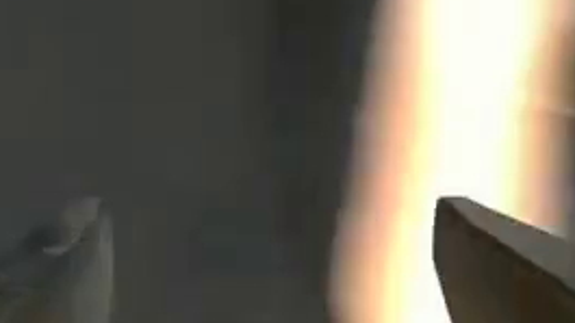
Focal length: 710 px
I want to know how far the spot at pixel 131,243 is from the camera. Answer: Approximately 28.3 centimeters.
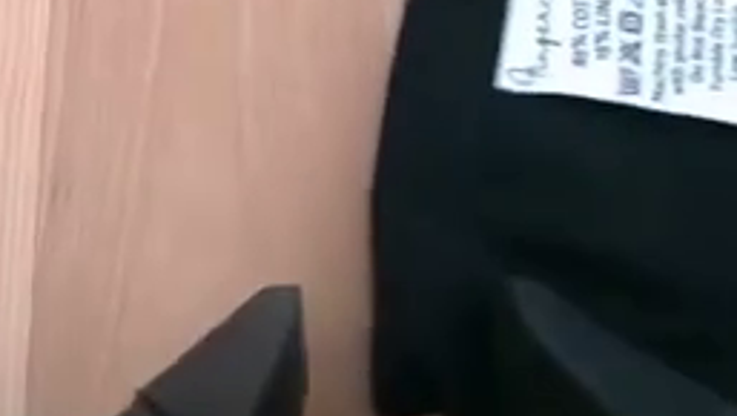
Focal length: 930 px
I want to know how far the spot at pixel 374,388 is from the camera. Answer: Approximately 10.1 centimeters.
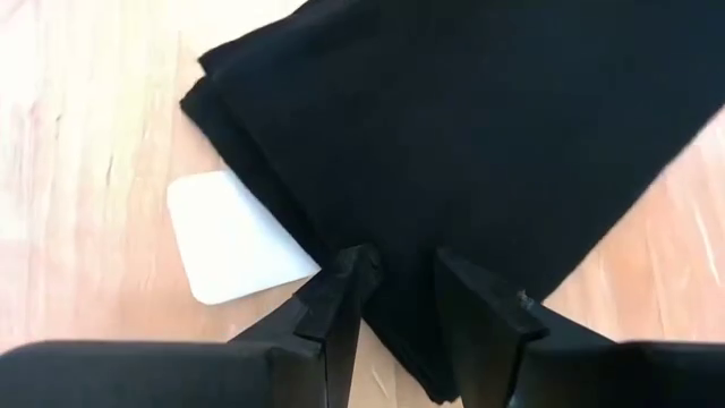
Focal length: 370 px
I want to know how far the spot at pixel 586,190 is from the camera. Answer: Approximately 12.9 centimeters.
